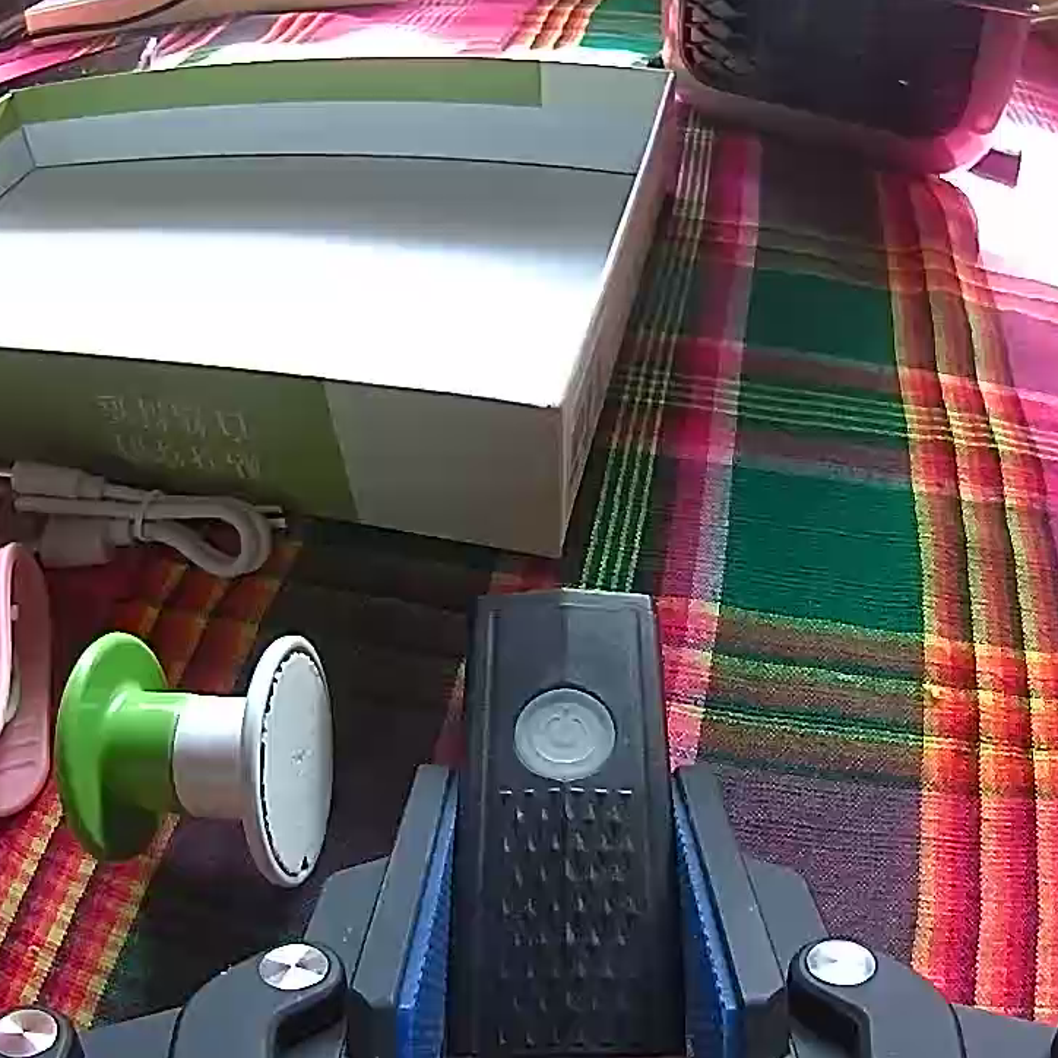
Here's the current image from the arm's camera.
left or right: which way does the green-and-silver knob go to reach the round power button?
right
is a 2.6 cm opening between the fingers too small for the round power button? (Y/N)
N
